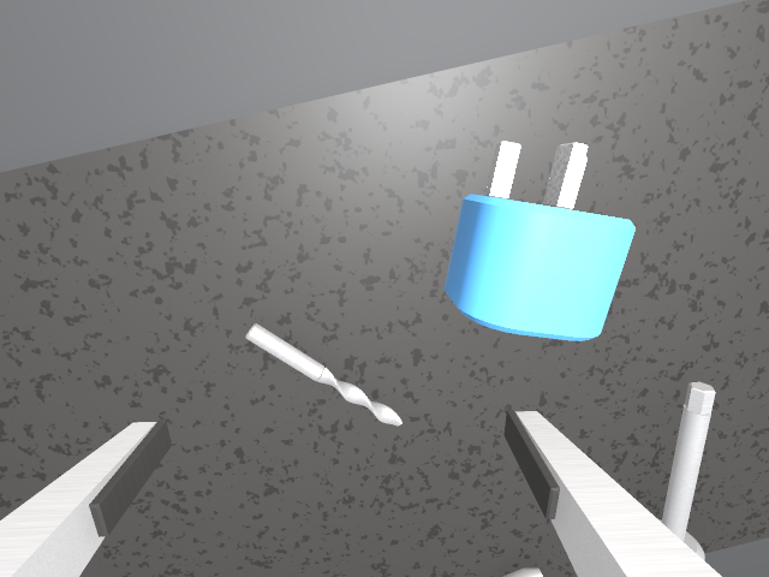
**Which way and how far, horizontally and vertically, to line the fingers up with the screwdriver at pixel (687, 462)?**
Right by 13.7 cm and down by 3.8 cm.

**Which way and how far, horizontally and vertically, to line the fingers up with the charger at pixel (536, 254)?**
Right by 5.1 cm and up by 5.5 cm.

**Which way and how far, horizontally and vertically, to line the fingers up with the drill bit at pixel (317, 372)?**
Left by 1.0 cm and up by 0.3 cm.

**Which way and how far, horizontally and vertically, to line the fingers up with pixel (282, 489)?**
Left by 2.8 cm and down by 5.5 cm.

